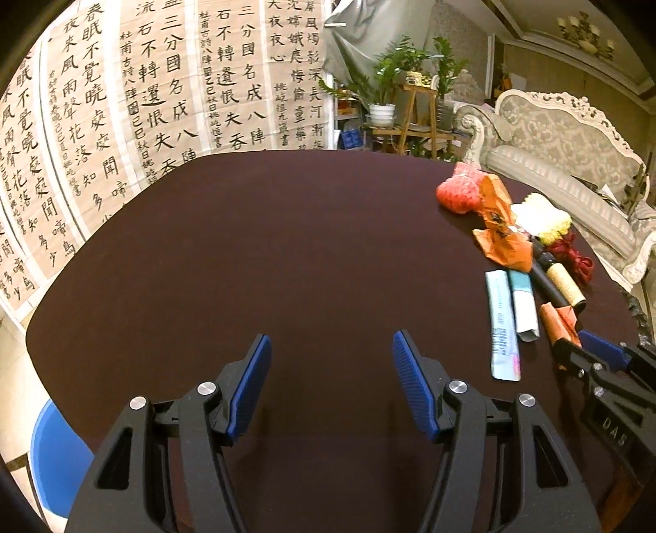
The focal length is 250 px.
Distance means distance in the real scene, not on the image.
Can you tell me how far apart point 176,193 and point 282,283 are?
287 mm

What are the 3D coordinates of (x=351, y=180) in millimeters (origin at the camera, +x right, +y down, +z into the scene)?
(27, -131, 324)

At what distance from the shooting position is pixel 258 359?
0.097 metres

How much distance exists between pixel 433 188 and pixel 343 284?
0.222 meters

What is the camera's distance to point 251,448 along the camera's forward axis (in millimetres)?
103

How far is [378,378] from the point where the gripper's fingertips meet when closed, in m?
0.035

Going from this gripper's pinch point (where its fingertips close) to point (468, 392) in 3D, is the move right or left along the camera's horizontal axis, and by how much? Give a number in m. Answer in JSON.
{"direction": "right", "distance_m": 0.047}

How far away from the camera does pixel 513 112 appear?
4.536 ft

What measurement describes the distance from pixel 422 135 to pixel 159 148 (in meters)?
1.336

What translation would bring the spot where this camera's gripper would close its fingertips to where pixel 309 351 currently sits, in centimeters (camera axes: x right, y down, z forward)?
(-1.3, 1.0, 1.5)

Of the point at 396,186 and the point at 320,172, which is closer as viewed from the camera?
the point at 396,186

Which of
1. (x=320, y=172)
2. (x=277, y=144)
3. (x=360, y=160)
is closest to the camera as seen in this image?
(x=320, y=172)

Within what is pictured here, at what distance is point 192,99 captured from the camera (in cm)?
65.9

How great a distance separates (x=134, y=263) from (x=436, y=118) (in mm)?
1598

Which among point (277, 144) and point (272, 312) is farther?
point (277, 144)

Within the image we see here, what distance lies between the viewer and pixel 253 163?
1.294 ft

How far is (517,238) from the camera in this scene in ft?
0.552

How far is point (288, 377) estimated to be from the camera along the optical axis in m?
0.134

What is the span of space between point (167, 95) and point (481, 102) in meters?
4.052

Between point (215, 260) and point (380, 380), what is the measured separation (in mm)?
168

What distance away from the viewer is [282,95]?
866 mm

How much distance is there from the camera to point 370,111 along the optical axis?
1.183 metres

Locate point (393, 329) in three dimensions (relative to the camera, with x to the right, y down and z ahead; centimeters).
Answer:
(4.0, 3.4, 15.6)

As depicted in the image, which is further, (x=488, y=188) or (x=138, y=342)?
(x=488, y=188)

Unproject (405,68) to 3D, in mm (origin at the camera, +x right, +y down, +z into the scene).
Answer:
(422, -1186, 1017)

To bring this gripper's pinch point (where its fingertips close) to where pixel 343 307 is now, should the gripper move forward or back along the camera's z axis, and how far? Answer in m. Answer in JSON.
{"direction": "forward", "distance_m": 0.040}

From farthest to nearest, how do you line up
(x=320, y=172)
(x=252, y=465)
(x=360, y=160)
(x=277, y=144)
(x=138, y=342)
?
1. (x=277, y=144)
2. (x=360, y=160)
3. (x=320, y=172)
4. (x=138, y=342)
5. (x=252, y=465)
